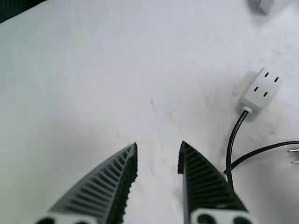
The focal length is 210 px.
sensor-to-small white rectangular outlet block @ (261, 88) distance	25 cm
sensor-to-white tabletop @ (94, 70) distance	30 cm
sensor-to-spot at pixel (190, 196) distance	9 cm
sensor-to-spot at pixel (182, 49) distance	27 cm
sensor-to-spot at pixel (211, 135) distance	25 cm
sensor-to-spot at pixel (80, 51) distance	30 cm
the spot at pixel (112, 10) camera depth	30 cm
